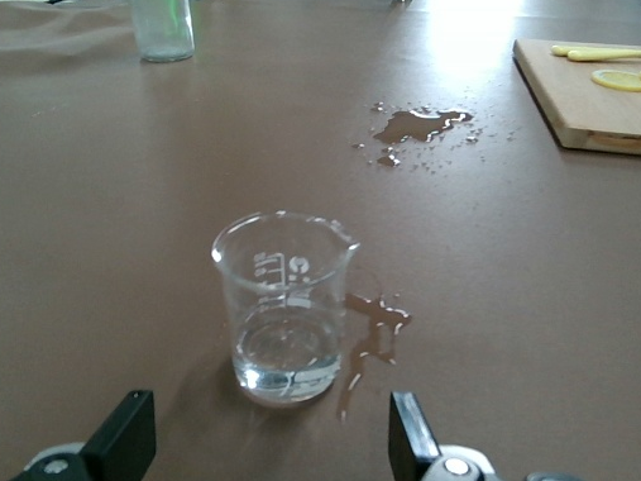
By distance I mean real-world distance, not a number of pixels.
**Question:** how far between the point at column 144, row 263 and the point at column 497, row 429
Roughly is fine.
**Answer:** Approx. 19 centimetres

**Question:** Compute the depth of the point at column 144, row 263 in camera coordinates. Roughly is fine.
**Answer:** Approx. 26 centimetres

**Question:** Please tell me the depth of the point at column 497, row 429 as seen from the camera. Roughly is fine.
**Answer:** Approx. 18 centimetres

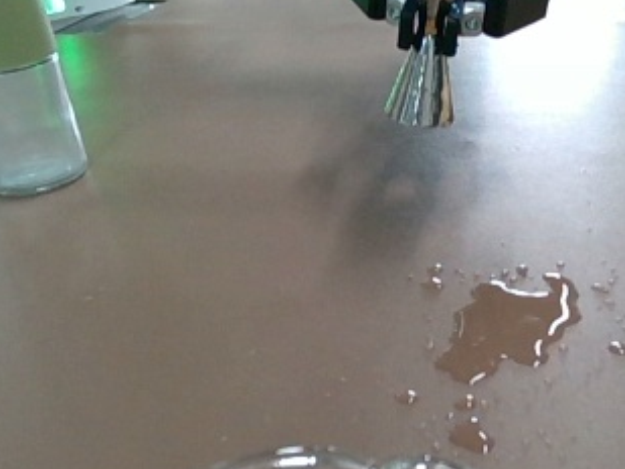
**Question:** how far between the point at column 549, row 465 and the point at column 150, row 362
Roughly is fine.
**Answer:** Approx. 18 centimetres

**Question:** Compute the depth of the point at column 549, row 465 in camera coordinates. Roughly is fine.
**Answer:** Approx. 27 centimetres

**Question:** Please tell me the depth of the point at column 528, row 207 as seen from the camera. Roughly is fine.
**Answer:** Approx. 46 centimetres

